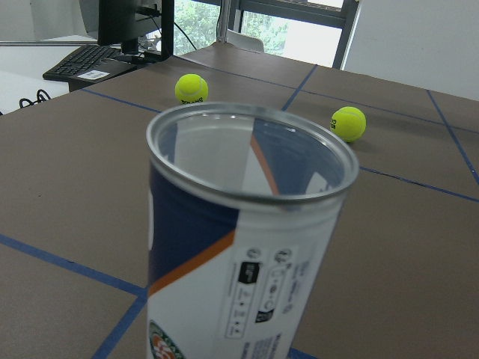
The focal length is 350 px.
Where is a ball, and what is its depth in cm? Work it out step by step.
Position in the image: (190, 87)
Opposite edges: (175, 90), (207, 86)
Size in the image = sqrt((207 - 175)^2 + (90 - 86)^2) = 32 px
Physical size: about 6.6 cm
Distance from the camera = focal length * physical size / size in the image = 350 * 6.6 / 32 = 72.2 cm
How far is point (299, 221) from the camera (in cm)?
10.6
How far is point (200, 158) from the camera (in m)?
0.16
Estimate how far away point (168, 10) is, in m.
1.09
